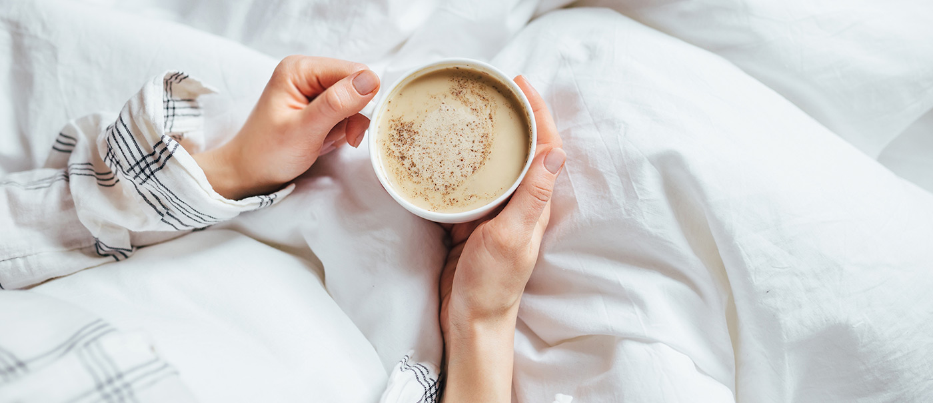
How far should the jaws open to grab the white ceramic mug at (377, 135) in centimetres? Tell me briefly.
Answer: Close to 9.9 centimetres.
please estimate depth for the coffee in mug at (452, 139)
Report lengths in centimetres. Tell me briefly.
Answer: Estimated at 35.8 centimetres.
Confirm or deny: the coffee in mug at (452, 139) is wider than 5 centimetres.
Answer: yes
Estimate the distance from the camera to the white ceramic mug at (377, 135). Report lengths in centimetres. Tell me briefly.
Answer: It's about 35.9 centimetres away.
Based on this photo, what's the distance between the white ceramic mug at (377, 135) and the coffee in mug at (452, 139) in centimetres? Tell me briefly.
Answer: Around 4.6 centimetres, point to point.
